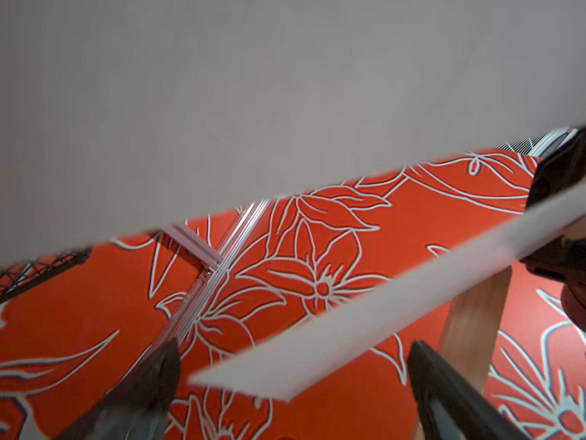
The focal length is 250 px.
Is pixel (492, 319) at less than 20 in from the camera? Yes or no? Yes
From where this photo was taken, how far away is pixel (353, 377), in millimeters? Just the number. 443
